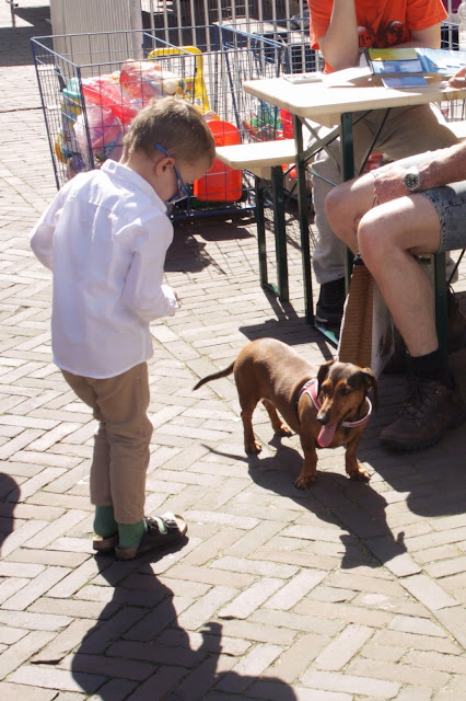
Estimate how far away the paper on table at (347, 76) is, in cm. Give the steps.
Endpoints: (322, 79), (372, 76)
Actual span: about 25.1 cm
Span in the image = sqrt((372 - 322)^2 + (79 - 76)^2) = 50 px
Focal length: about 950 px
Depth = focal length * actual span / span in the image = 950 * 25.1 / 50 = 476.9 cm
